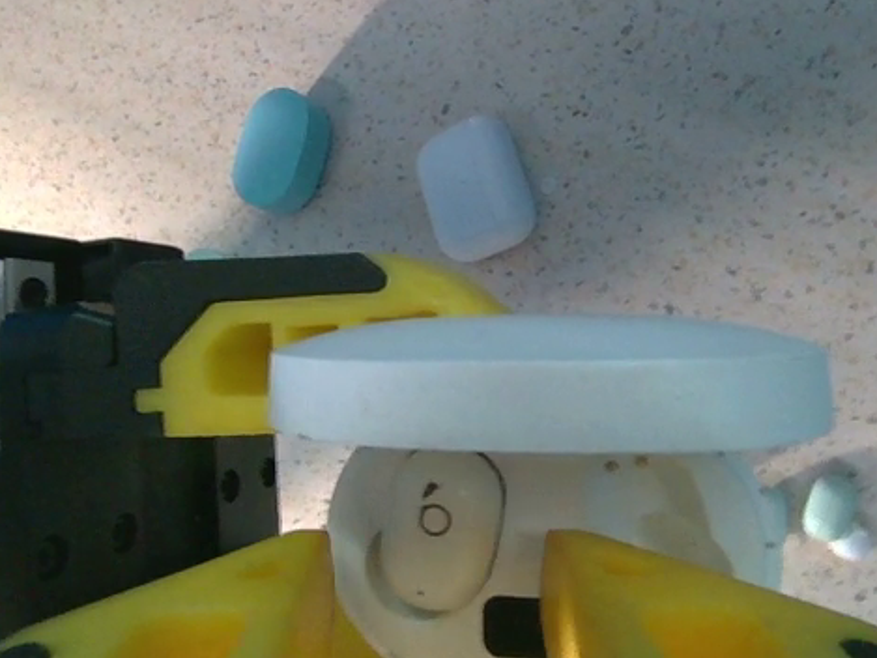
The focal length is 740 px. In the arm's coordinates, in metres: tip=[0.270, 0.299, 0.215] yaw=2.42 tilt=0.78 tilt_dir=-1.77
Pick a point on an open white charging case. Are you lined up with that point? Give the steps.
Open white charging case: at (546, 382)
Spot straight below the gripper: (442, 565)
Gap right in the picture ≈ 0.025 m
Gap up in the picture ≈ 0.020 m
Picture right, in the arm's axes = (cos(yaw), sin(yaw)) = (cos(2.42), sin(2.42)) = (-0.751, 0.661)
Picture up, in the arm's axes = (-sin(yaw), cos(yaw)) = (-0.661, -0.751)
Move = gap right × picture right + gap up × picture up = 0.025 × (-0.751, 0.661) + 0.020 × (-0.661, -0.751) = (-0.032, 0.002) m
New position = tip + move = (0.270, 0.299) + (-0.032, 0.002) = (0.238, 0.301) m
Length of the move = √((-0.032)² + 0.002²) = 0.032 m
Lined up (within 0.02 m)? 0.032 ≥ 0.02, so no
